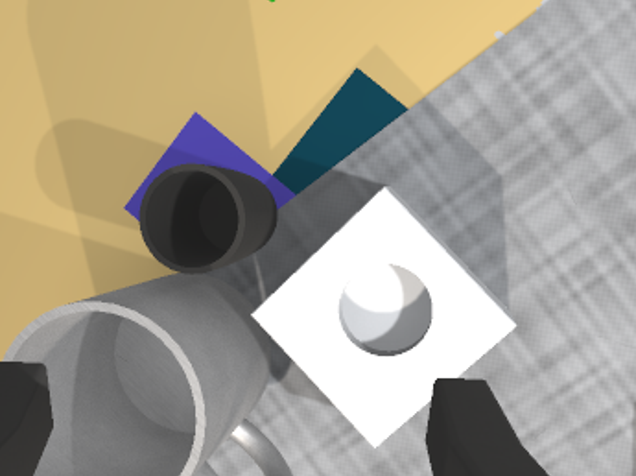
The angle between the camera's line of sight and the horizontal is 81°.
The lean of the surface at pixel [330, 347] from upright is 90°.
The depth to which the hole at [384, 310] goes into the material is 1.1 cm.
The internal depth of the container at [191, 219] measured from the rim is 5.9 cm.
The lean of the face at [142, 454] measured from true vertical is 0°.
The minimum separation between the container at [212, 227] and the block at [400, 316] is 1.7 cm.
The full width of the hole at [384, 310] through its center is 3.4 cm.
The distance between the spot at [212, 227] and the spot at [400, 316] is 8.8 cm.
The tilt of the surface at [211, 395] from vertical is 1°.
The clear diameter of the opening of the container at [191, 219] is 3.3 cm.
